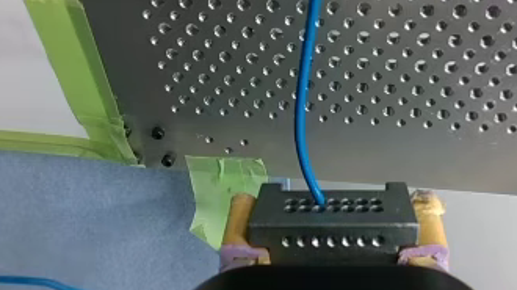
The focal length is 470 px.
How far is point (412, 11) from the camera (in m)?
0.300
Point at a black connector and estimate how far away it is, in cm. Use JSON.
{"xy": [332, 223], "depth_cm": 10.8}
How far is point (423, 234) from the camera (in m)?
0.113
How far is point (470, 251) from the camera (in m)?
0.446
